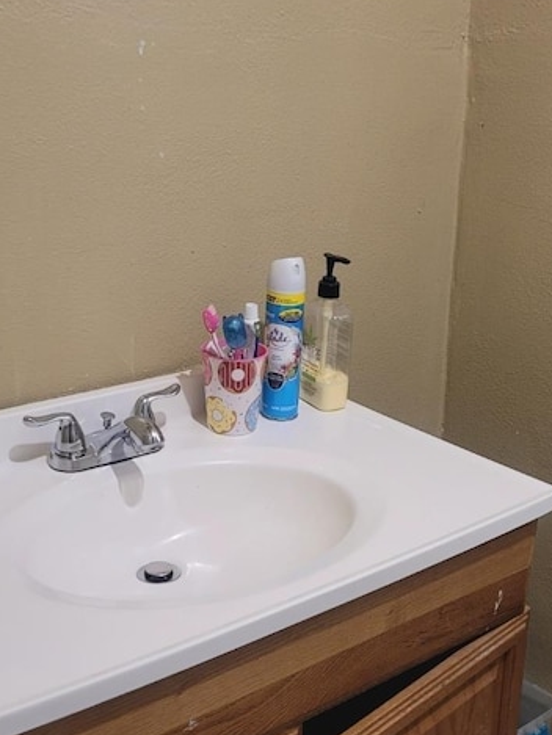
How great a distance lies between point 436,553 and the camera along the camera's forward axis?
1.08m

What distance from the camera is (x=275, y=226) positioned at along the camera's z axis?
150 cm

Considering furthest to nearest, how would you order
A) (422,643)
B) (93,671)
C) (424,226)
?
1. (424,226)
2. (422,643)
3. (93,671)

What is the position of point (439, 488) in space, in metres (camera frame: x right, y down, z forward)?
(0.21, 0.15, 1.21)

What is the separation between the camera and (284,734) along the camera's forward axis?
1018mm

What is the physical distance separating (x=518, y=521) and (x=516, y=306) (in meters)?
0.59

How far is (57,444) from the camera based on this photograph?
1236 millimetres

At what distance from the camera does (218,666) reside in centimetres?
93

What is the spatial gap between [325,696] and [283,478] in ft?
1.04

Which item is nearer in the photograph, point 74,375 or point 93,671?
point 93,671

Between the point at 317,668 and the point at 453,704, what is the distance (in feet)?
0.89

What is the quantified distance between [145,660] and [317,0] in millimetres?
996

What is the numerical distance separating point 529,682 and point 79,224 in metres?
1.17

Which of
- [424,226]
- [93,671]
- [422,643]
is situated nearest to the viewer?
[93,671]

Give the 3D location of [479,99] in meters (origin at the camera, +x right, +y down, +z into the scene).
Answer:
(0.34, -0.44, 1.68)

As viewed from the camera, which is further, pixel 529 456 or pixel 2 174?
pixel 529 456

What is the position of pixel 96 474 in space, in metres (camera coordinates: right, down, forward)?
(-0.22, 0.13, 1.23)

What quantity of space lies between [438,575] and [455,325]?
0.74m

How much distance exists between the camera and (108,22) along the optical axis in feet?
4.13

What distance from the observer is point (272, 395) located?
1.40 metres

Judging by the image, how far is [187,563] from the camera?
121 cm

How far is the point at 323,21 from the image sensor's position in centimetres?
146

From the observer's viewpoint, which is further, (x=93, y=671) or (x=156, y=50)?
(x=156, y=50)
